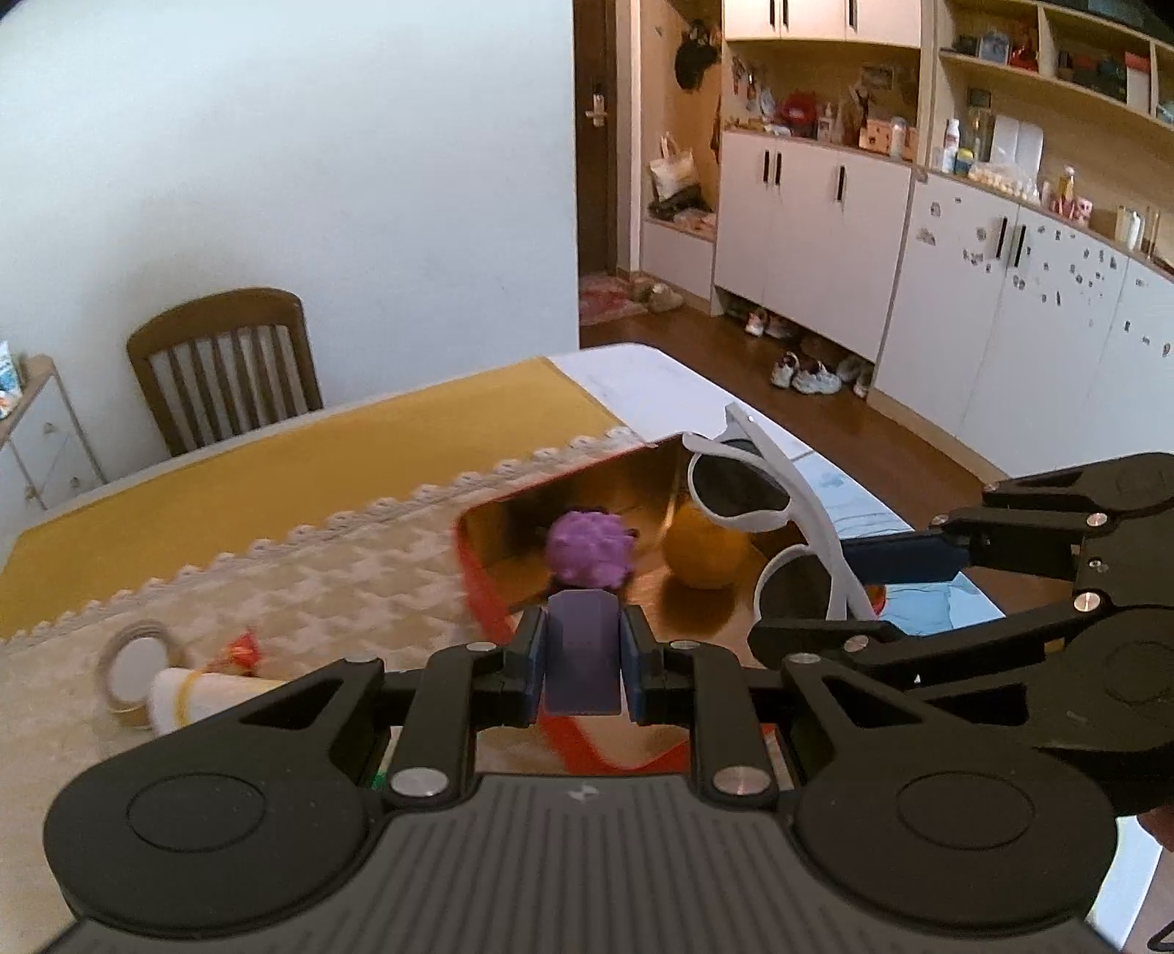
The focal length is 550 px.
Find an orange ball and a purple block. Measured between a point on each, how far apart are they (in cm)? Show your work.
Orange ball: at (703, 555), depth ≈ 30.0 cm
Purple block: at (585, 617), depth ≈ 14.4 cm
Offset across the image ≈ 6.7 cm
Depth offset = 30.0 - 14.4 = 15.6 cm
Total distance = √(offset across the image² + depth offset²) = √(6.7² + 15.6²) = 17.0 cm
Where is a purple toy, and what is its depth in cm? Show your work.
Position in the image: (588, 544)
Edges: (545, 547), (631, 552)
Size in pixels = √((631 - 545)² + (552 - 547)²) = 86 px
Actual size ≈ 5.0 cm
Distance = focal length · actual size / size in pixels = 550 · 5.0 / 86 = 32.0 cm
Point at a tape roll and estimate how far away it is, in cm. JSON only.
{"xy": [144, 647], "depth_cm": 26.8}
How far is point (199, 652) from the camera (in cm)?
29.3
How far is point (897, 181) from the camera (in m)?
1.459
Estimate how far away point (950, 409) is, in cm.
162.1
